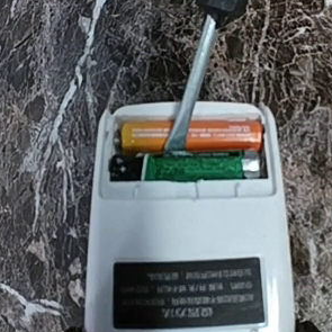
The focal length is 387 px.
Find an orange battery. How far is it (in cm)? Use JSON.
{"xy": [225, 137], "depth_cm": 11.3}
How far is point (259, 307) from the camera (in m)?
0.086
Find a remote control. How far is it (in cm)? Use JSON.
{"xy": [187, 240], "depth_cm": 9.5}
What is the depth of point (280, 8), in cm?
17.9
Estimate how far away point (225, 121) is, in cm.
11.5
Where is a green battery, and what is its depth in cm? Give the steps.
Pixel: (192, 167)
Edges: (110, 170), (260, 165)
Size in the image = √((260 − 110)² + (170 − 165)²) = 150 px
True size ≈ 4.3 cm
Depth = focal length × true size / size in the image = 387 × 4.3 / 150 = 11.1 cm
